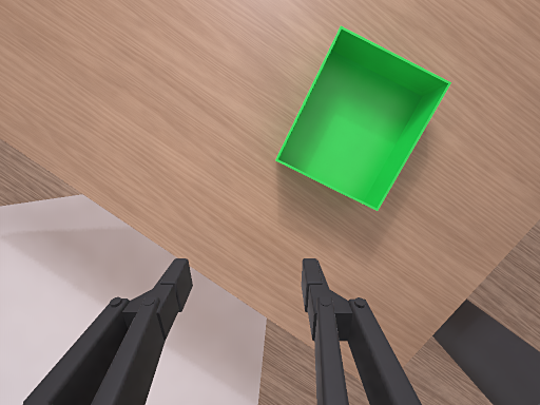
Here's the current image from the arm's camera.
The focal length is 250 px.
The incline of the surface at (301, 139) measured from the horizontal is 0°.
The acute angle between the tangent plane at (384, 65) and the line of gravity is 0°.
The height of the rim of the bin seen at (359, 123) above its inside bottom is 1.4 in.
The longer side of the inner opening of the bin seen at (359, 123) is 4.4 in.
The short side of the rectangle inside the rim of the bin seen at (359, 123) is 3.7 in.
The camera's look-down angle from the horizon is 81°.
